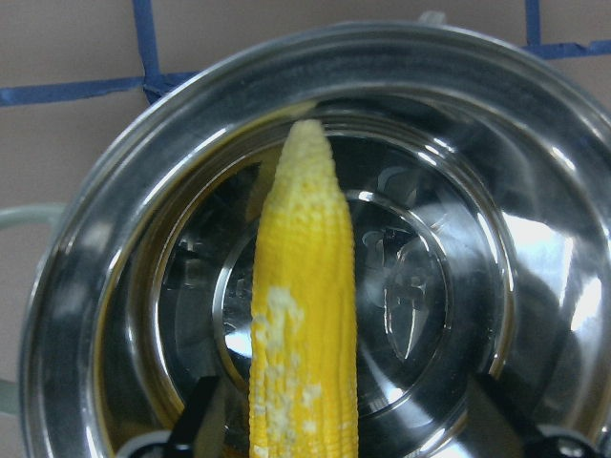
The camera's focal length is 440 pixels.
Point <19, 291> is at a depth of 25.5 centimetres.
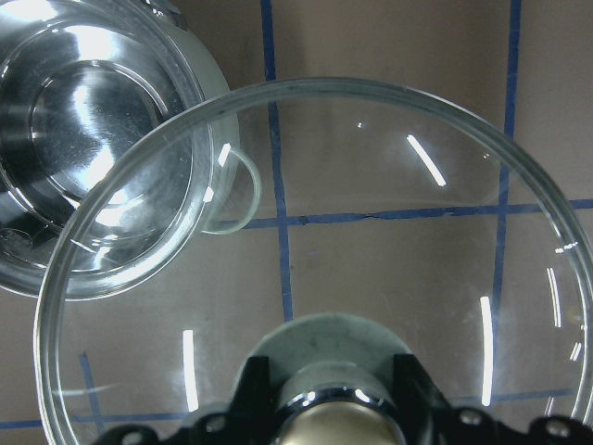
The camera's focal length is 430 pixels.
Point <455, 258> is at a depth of 47.0 centimetres.
